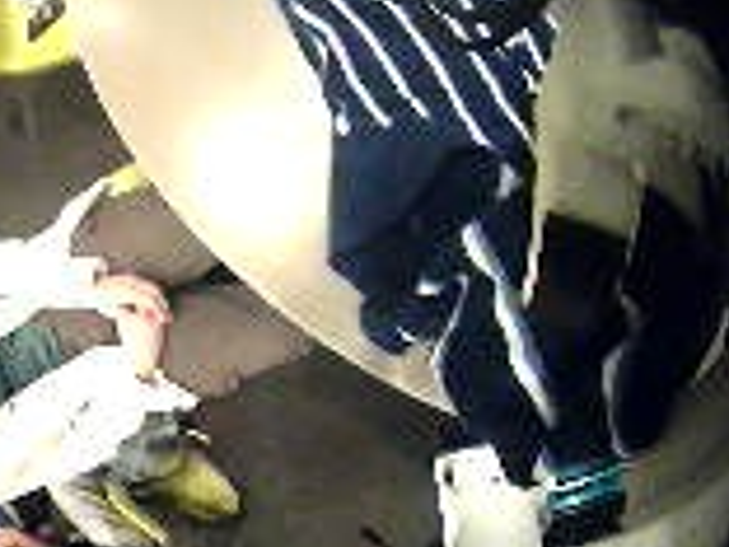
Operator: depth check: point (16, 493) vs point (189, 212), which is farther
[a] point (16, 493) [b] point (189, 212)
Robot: a
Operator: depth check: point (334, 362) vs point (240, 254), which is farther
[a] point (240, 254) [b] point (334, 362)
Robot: b
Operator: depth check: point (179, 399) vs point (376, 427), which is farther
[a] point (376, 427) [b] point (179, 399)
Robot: a
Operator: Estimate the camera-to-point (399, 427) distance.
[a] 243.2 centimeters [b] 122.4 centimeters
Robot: b
